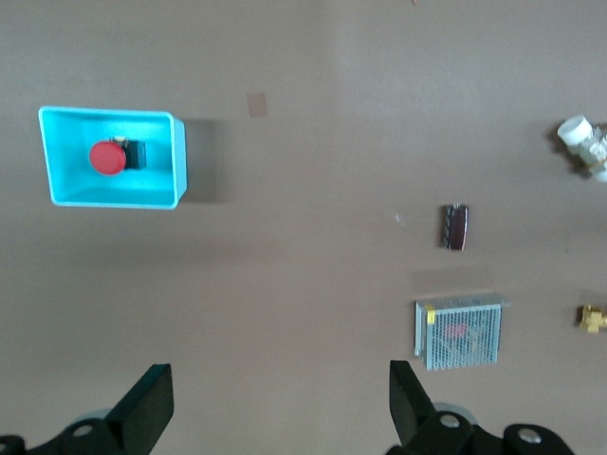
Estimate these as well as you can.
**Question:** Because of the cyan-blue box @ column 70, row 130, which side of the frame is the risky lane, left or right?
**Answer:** Left

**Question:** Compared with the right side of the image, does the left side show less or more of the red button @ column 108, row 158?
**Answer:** More

